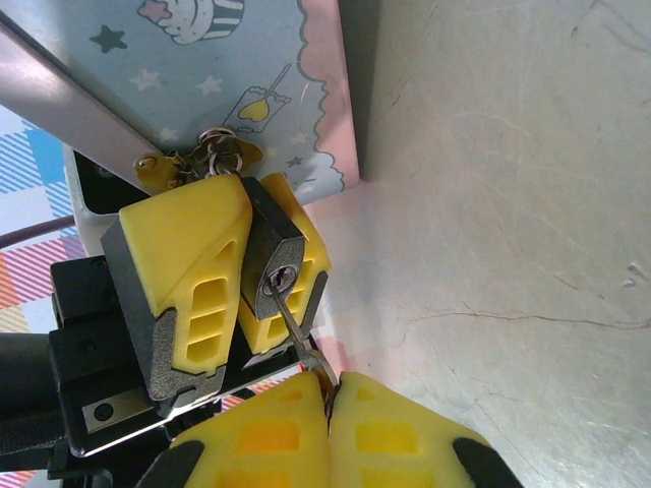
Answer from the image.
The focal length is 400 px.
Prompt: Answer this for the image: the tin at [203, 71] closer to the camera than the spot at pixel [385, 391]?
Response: no

